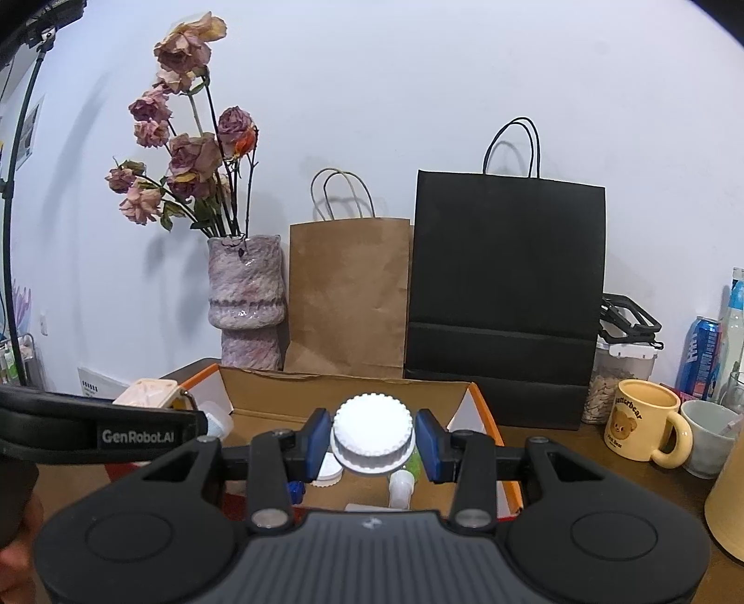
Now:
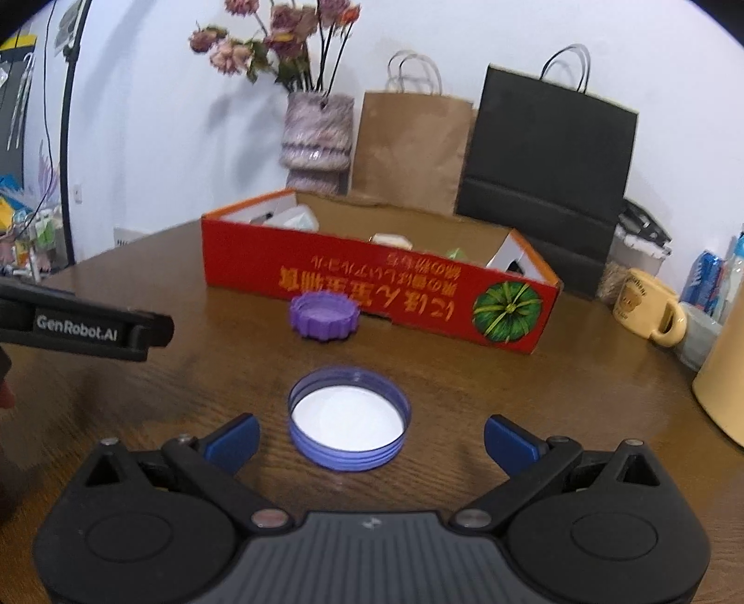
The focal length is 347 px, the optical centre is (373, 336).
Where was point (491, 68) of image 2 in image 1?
[422, 171]
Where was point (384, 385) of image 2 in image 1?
out of view
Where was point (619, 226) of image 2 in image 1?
[600, 337]
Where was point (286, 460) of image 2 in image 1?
out of view
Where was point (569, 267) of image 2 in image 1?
[548, 402]
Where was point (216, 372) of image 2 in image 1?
out of view
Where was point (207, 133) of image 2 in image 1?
[148, 275]
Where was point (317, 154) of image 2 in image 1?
[244, 311]
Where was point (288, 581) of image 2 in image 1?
on the gripper
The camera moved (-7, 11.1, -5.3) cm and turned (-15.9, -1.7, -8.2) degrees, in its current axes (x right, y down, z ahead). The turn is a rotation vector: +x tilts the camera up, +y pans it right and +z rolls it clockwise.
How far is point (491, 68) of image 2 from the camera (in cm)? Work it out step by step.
Match in image 1: (422, 171)
Lens distortion: too large to triangulate
Depth by eye ≈ 39.1 cm
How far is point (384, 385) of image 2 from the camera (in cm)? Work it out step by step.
Match in image 1: out of view, so can't triangulate
Depth by eye ≈ 21.1 cm
